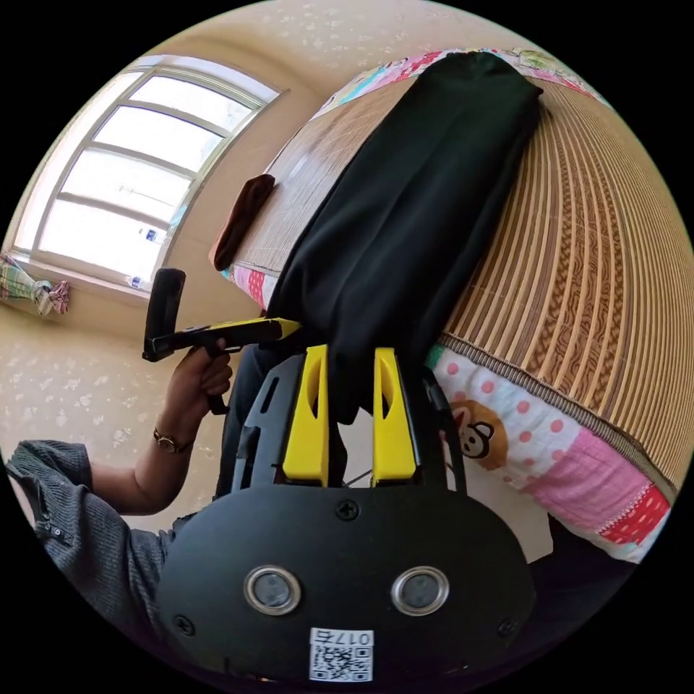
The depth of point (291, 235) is 12.8 inches.
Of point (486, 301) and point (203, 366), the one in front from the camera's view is point (486, 301).
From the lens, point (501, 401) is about 4.3 inches away.
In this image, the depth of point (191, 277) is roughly 45.5 inches.
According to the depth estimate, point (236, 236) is 22.4 inches from the camera.
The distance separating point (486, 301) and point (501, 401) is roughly 2.7 inches.
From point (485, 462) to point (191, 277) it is 68.4 inches.
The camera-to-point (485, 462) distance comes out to 4.9 inches.
